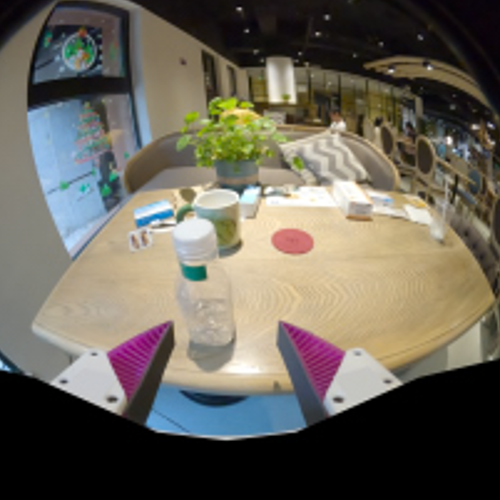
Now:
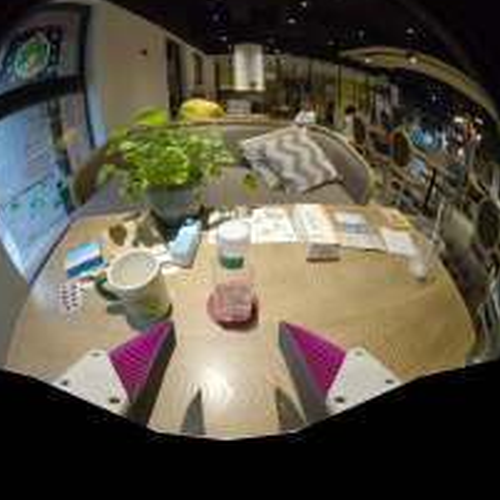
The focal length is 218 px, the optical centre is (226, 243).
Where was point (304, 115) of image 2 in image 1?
[336, 125]
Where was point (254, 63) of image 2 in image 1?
[286, 76]
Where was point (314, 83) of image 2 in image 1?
[344, 96]
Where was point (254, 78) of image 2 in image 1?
[287, 90]
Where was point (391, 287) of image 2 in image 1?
[416, 241]
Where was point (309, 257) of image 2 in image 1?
[348, 215]
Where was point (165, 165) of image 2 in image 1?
[234, 139]
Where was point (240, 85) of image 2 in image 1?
[273, 98]
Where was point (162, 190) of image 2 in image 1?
[231, 158]
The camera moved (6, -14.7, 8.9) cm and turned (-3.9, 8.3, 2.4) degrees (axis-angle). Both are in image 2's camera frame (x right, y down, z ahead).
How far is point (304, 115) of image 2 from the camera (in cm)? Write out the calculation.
Same point in image 1: (336, 125)
Lens distortion: too large to triangulate
Depth by eye ~ 242.5 cm
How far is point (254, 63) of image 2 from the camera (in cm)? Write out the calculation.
Same point in image 1: (286, 76)
Lens distortion: too large to triangulate
Depth by eye ~ 364.5 cm
